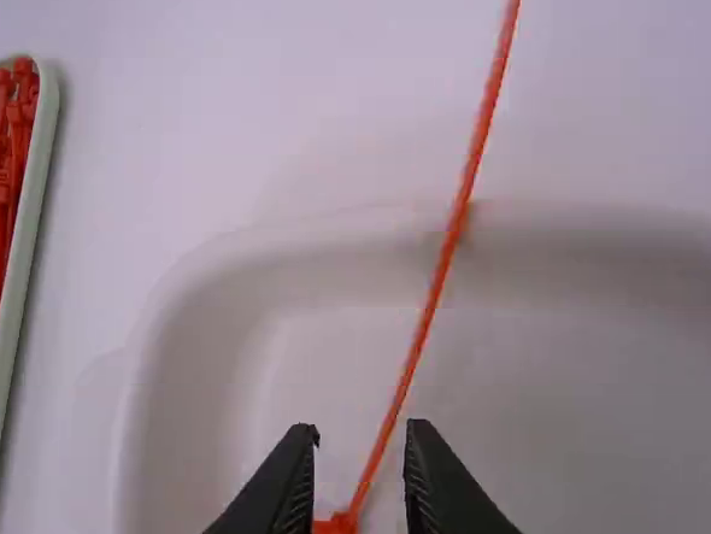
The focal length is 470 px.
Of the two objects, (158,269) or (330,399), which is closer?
(330,399)

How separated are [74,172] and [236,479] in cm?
18.6

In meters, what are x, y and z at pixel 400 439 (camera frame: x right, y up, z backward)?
(0.015, -0.056, -0.152)

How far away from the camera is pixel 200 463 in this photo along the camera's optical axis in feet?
0.542

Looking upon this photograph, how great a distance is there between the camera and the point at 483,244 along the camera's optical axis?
12.7 centimetres

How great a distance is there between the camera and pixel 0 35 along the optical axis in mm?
313

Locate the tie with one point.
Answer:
[453, 246]

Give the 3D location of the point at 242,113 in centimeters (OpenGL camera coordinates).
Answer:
(-5.0, 6.8, -21.1)

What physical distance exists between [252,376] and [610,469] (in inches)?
4.74

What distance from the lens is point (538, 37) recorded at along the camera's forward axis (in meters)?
0.161

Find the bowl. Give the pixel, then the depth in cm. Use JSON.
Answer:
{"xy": [215, 271], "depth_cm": 15.3}

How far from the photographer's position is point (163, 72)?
0.239m

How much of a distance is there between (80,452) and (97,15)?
0.238 meters

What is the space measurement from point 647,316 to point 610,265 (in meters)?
0.022

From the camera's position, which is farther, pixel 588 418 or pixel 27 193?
pixel 27 193

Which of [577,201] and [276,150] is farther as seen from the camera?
[276,150]

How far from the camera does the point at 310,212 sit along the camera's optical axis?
18.6cm

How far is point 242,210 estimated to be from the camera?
200 mm

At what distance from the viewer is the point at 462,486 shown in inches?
2.59
